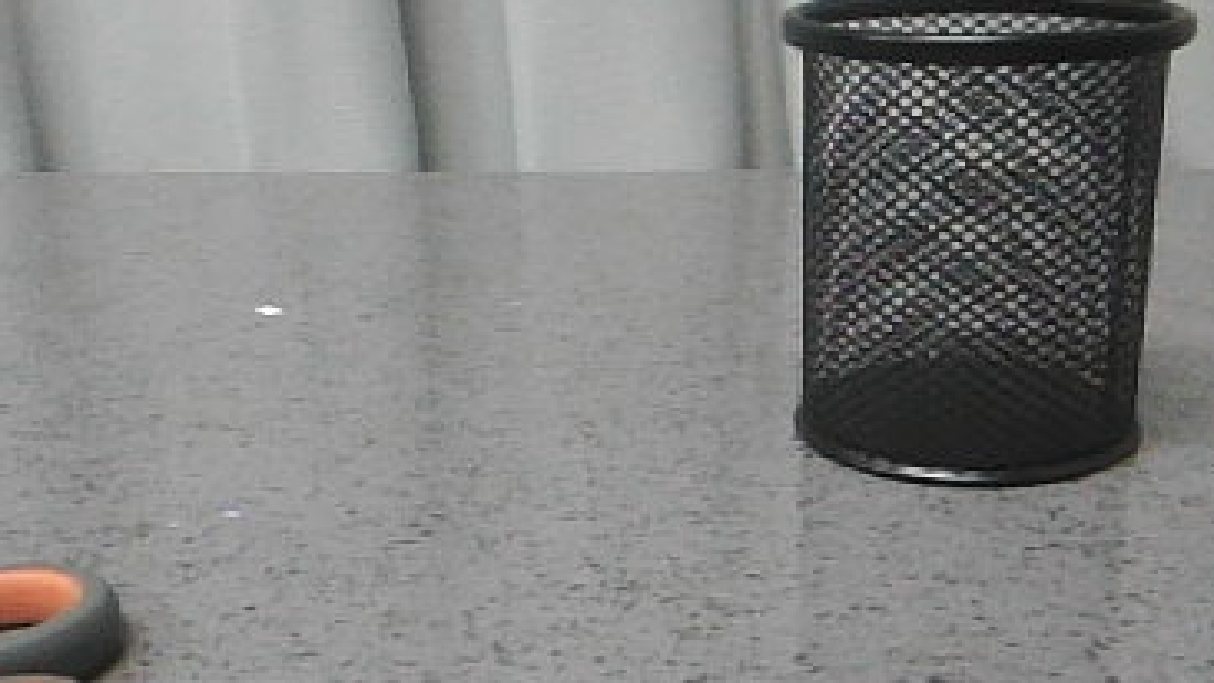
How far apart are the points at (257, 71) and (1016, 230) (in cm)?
43.0
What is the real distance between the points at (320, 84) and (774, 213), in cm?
20.8
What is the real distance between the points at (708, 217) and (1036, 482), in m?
0.37
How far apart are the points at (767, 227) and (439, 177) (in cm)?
15.0
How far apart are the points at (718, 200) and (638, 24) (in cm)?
7.8
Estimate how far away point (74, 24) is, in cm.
69.8
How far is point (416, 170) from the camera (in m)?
0.68
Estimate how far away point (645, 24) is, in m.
0.65
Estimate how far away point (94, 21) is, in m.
0.70
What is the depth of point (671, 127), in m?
0.67
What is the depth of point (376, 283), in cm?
69.1
